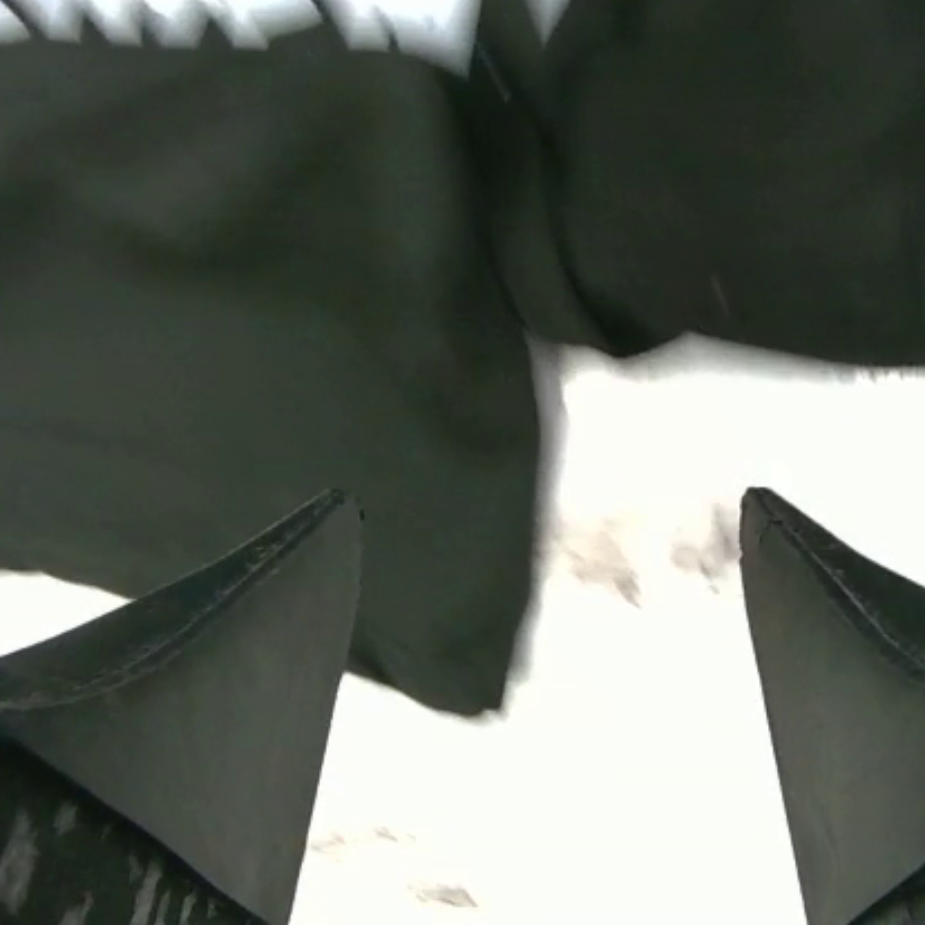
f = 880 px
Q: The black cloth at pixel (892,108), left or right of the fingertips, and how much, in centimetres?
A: Estimate: 7 cm to the right.
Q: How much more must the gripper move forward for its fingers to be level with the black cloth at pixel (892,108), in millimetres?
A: 89 mm ahead.
